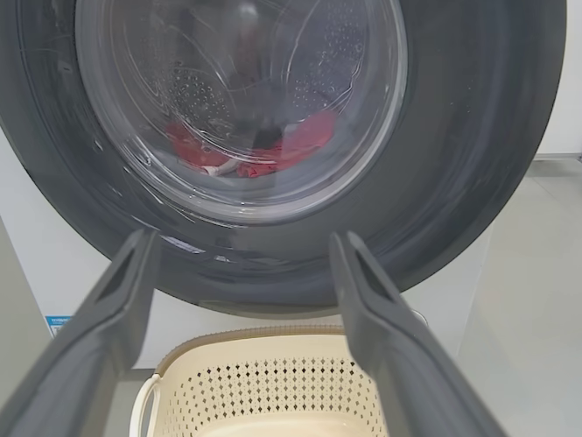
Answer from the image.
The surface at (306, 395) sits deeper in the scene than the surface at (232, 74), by five inches.
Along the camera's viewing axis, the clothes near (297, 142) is nineteen inches out.
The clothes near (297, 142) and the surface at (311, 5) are six inches apart.
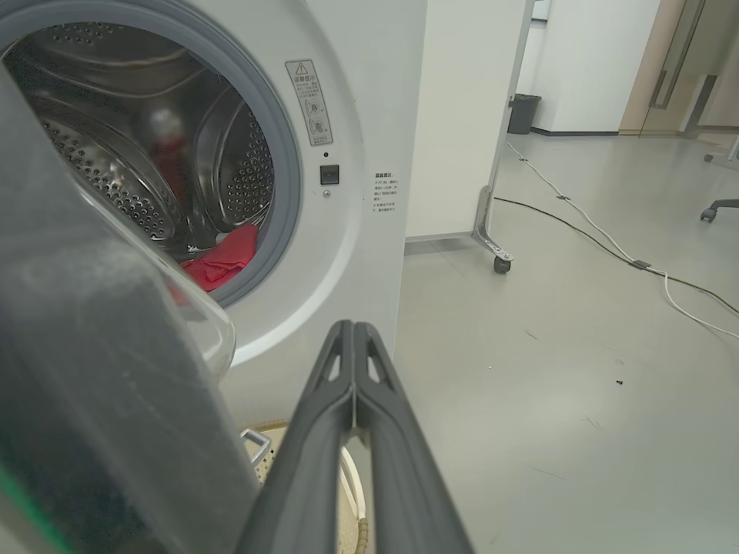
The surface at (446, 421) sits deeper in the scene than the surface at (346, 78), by thirteen inches.
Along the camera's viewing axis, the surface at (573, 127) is one hundred nineteen inches out.
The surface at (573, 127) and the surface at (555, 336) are one hundred seven inches apart.
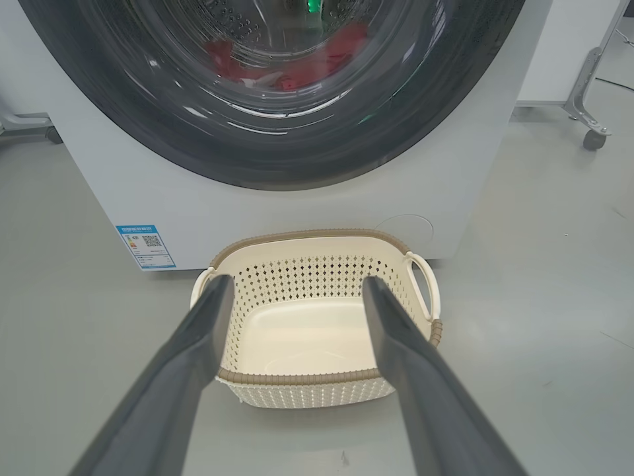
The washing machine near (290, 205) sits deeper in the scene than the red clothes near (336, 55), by four inches.
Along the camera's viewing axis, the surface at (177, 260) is twenty-three inches out.
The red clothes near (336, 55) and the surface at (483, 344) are nineteen inches apart.
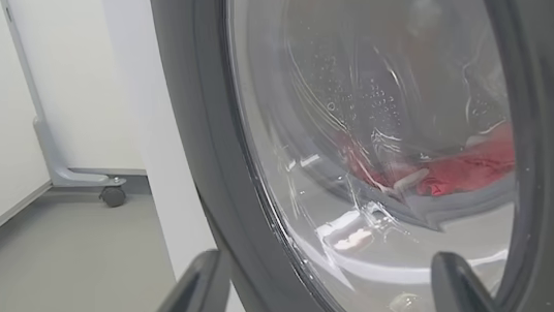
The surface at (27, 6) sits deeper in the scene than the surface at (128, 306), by twelve inches.
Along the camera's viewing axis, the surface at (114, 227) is fifty inches out.
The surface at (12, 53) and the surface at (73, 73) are six inches apart.
